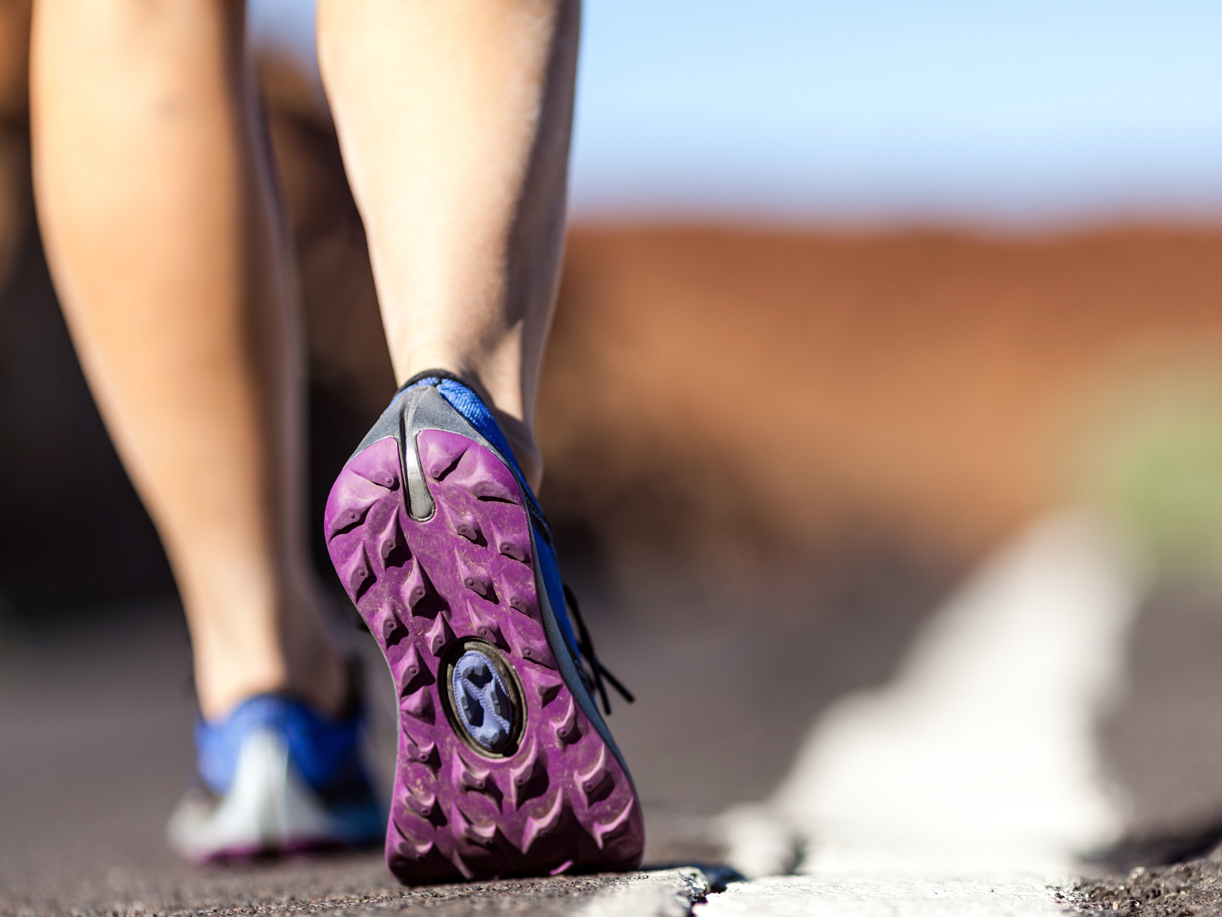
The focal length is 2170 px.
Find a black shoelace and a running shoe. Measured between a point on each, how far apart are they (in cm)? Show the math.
Black shoelace: at (591, 658), depth: about 92.3 cm
Running shoe: at (478, 653), depth: about 87.2 cm
Difference across the image: about 4.3 cm
Depth difference = 92.3 - 87.2 = 5.1 cm
Total distance = sqrt(difference across the image^2 + depth difference^2) = sqrt(4.3^2 + 5.1^2) = 6.7 cm
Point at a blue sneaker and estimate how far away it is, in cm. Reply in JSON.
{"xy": [277, 785], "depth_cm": 110.3}
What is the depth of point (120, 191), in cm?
109.5
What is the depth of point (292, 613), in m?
1.12
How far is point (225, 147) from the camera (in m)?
1.10
